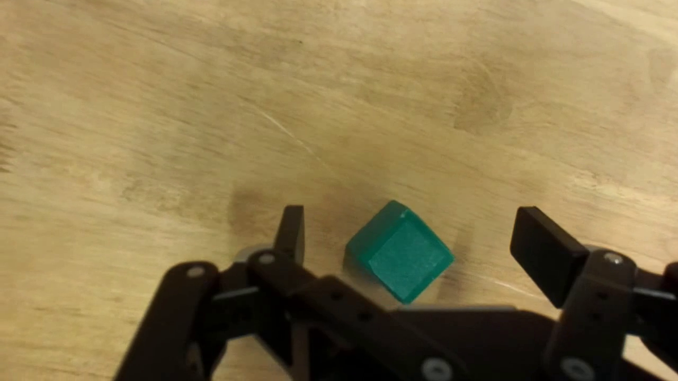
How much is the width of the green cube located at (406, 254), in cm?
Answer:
roughly 4 cm
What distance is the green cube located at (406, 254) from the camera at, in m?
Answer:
roughly 0.17 m
